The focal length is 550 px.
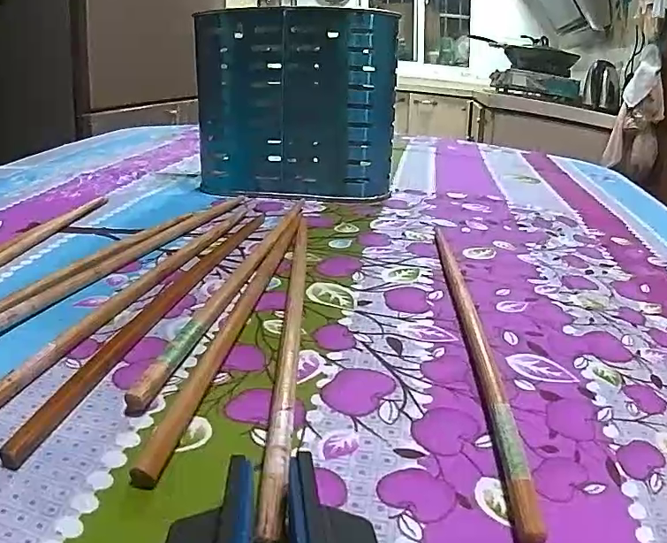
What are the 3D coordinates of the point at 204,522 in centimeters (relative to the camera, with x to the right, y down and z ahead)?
(-2.4, 4.7, 9.1)

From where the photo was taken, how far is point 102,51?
0.93m

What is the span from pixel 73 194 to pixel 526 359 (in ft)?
1.23

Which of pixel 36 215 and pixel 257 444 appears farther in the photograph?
pixel 36 215

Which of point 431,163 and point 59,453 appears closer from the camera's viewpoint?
point 59,453

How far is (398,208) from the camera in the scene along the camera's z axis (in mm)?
381

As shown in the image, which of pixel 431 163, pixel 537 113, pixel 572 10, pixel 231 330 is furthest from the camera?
pixel 572 10

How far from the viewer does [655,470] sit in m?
0.14

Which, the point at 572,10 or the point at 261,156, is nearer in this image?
the point at 261,156

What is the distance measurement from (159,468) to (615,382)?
16.1 cm

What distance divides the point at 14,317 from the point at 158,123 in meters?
1.03

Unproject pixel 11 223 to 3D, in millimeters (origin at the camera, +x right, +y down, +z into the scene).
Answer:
(-229, -41, 341)

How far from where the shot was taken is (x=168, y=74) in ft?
3.77

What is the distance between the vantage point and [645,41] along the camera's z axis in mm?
1338

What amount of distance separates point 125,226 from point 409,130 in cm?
298.2

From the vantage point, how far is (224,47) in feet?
1.18

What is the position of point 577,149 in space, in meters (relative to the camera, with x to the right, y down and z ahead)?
(0.797, -0.415, 1.617)

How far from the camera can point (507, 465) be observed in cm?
13.5

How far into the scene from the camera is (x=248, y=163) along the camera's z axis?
1.274 feet

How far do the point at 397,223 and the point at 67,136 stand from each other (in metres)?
0.88

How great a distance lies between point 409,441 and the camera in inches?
5.80

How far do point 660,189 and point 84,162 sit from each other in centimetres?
149.3

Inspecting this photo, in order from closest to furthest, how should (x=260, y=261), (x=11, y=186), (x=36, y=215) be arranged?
(x=260, y=261) < (x=36, y=215) < (x=11, y=186)
